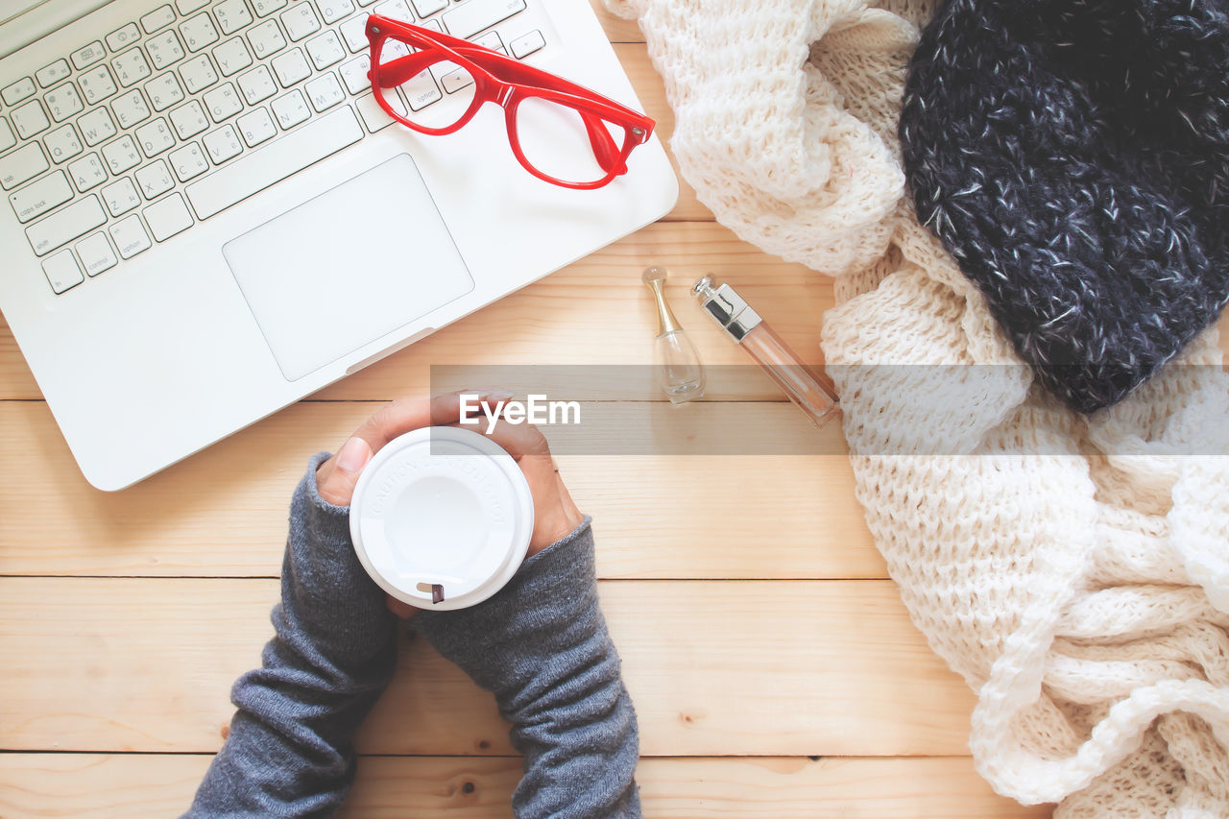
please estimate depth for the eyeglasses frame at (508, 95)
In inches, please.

About 18.1 in.

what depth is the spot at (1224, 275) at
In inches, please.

About 18.2 in.

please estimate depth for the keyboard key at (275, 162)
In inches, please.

About 18.5 in.

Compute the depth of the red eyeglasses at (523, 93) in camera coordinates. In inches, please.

About 18.1 in.

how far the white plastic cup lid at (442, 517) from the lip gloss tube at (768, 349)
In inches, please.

About 7.3 in.

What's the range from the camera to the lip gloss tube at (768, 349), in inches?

About 19.3 in.

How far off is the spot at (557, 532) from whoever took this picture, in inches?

About 18.9 in.

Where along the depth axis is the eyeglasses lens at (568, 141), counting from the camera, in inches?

About 18.8 in.

